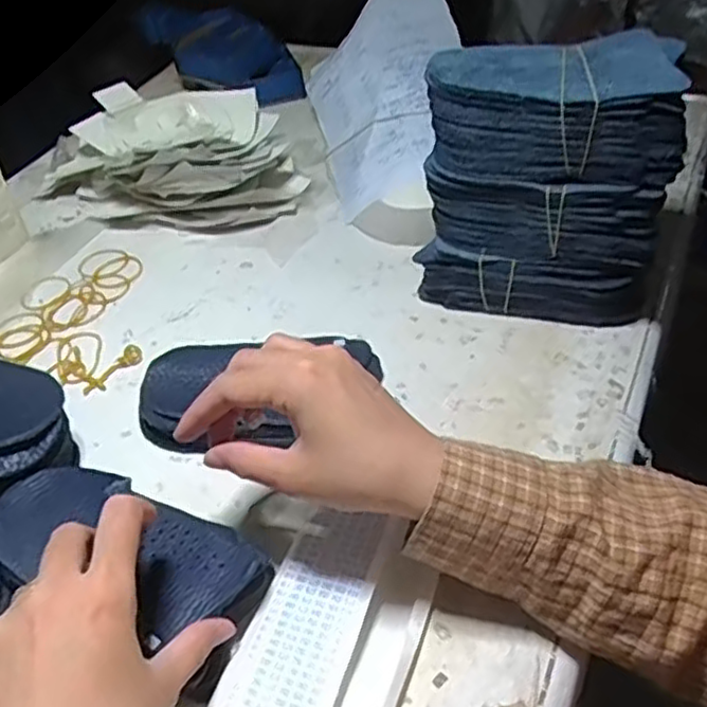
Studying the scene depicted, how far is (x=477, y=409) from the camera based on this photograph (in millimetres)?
471

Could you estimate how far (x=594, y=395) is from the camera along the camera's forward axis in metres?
0.466

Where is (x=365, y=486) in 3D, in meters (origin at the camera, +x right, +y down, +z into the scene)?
(0.005, 0.059, 0.322)

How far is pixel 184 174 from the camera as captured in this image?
59.9 centimetres

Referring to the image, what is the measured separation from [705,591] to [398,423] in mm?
155

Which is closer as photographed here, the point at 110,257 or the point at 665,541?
the point at 665,541

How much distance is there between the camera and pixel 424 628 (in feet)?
1.177

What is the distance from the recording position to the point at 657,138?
1.358 feet

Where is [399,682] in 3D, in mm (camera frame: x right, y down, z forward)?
(21, 152, 336)

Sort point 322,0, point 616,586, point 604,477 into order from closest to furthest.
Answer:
point 616,586 → point 604,477 → point 322,0

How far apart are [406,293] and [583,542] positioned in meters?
0.275

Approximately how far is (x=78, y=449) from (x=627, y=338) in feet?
1.221

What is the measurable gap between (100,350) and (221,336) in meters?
0.089

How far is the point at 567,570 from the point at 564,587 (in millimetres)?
10

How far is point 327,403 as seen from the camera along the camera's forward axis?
0.321 m

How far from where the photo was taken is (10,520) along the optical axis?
1.260 feet

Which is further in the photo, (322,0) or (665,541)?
(322,0)

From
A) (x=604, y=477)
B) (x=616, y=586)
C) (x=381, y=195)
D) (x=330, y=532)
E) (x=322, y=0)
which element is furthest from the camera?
(x=322, y=0)

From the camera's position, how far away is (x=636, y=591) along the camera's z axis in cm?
32.3

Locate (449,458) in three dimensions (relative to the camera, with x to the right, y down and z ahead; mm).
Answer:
(43, 47, 325)

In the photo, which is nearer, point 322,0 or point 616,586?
point 616,586

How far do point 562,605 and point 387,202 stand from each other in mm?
368

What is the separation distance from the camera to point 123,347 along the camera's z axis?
0.527m
